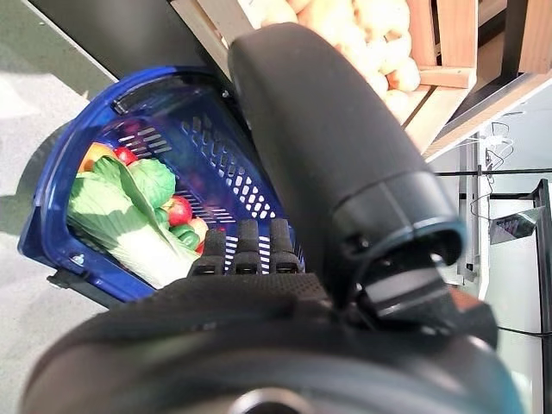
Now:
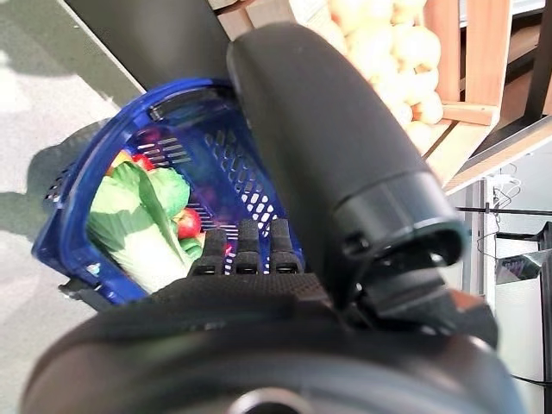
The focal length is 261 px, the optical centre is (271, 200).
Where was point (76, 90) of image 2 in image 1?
[50, 89]
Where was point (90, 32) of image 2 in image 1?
[57, 27]
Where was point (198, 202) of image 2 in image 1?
[186, 189]
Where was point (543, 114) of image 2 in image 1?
[519, 72]
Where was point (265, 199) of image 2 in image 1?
[249, 181]
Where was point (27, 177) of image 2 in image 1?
[15, 179]
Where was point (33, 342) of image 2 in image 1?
[43, 333]
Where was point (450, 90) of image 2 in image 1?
[425, 54]
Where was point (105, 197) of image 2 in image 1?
[88, 191]
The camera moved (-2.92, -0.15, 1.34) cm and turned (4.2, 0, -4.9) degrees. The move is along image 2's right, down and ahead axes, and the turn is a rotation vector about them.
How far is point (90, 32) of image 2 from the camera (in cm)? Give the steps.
In image 1: (57, 27)
Lens distortion: small
Corrected for the turn = (57, 27) rotated by (-4.2, 0, 4.9) degrees = (81, 37)
Shift in x = 81 - 90 = -9 px, too small to triangulate
Depth by eye ~ 46.9 cm
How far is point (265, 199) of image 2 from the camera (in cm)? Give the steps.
In image 1: (249, 181)
Lens distortion: small
Corrected for the turn = (249, 181) rotated by (-4.2, 0, 4.9) degrees = (250, 198)
Shift in x = 250 - 265 = -15 px
Pixels from centre = 250 - 271 = -21 px
Depth = (focal length * move right - pixels from centre * move ahead) / shift = (261 * (-2.92) - (-21) * 1.34) / (-15) = (-762.12 - (-28.14)) / (-15) = -733.98 / (-15) = 48.9 cm
